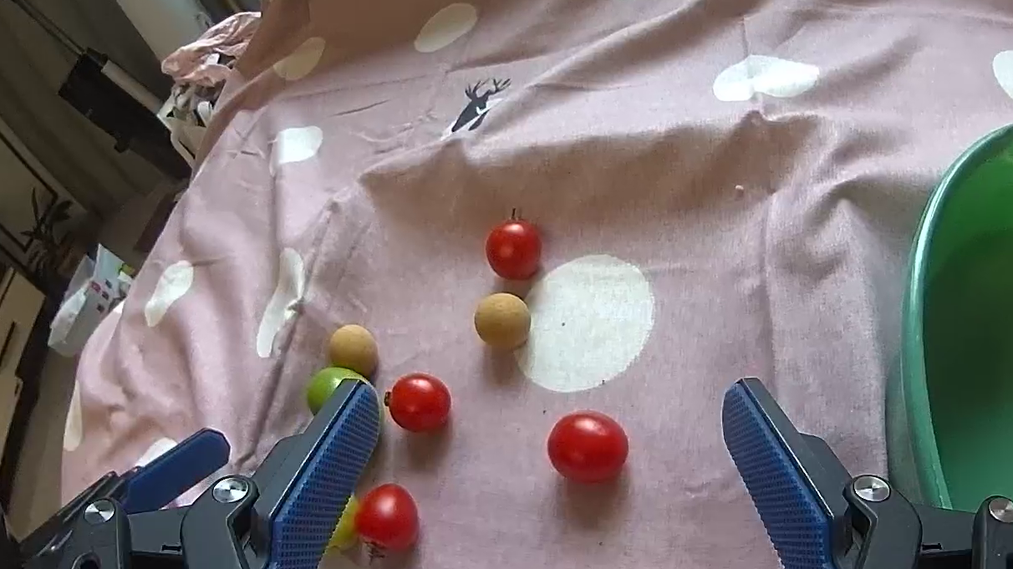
- How wide does the hand have to open to take the red tomato located at (587, 444)? A rough figure will do. Tell me briefly.
- 3 centimetres wide.
- distance camera the red tomato located at (587, 444)
A rough figure will do. Tell me briefly.
- Close to 18 centimetres.
